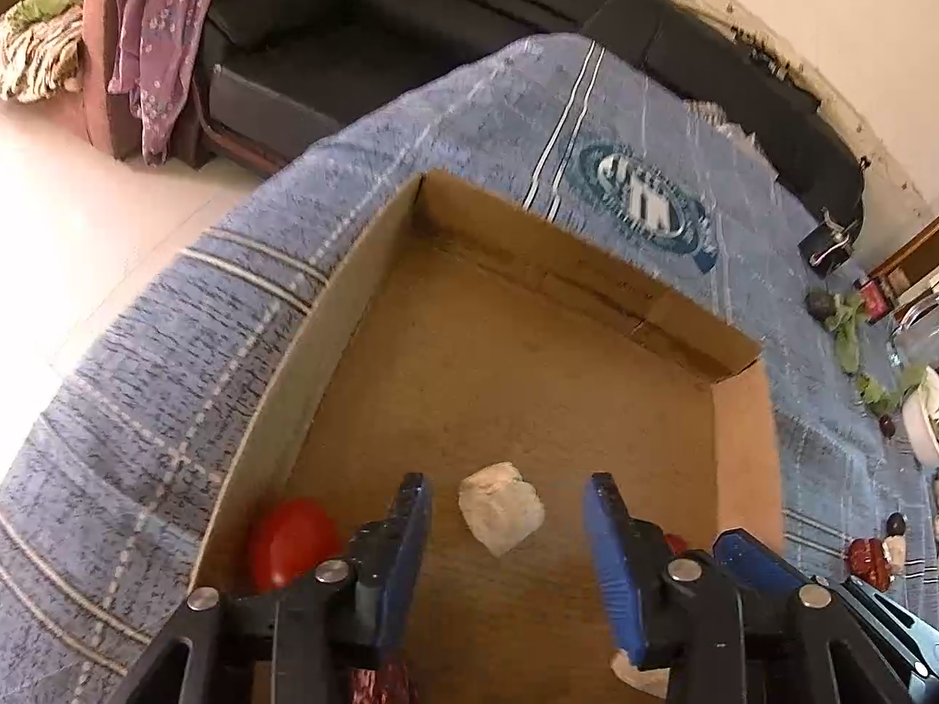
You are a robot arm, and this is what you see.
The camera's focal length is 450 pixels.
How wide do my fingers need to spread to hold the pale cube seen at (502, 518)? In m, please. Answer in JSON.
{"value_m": 0.024}
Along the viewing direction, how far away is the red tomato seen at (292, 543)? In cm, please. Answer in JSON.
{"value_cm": 10.0}
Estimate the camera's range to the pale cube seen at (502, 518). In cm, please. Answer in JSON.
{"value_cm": 12.9}
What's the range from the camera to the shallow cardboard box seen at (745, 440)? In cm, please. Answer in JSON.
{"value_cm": 21.0}
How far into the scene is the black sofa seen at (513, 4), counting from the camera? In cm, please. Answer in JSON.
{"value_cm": 92.8}
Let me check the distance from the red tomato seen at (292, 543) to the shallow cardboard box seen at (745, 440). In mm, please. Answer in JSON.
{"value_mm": 212}
